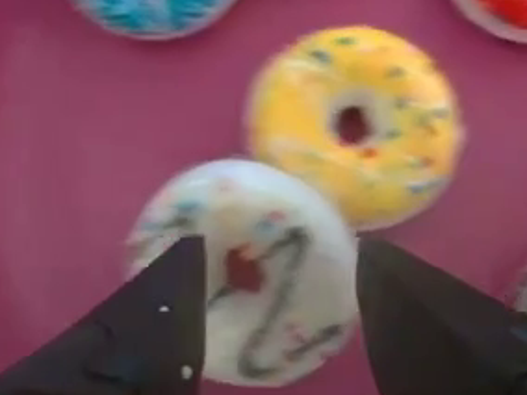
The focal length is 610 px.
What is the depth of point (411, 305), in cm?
8.3
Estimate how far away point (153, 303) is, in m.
0.08
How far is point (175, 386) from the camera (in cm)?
7.1
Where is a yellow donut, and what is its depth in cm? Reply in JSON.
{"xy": [355, 73], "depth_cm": 13.5}
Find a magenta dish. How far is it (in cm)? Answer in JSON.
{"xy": [75, 112], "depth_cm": 15.6}
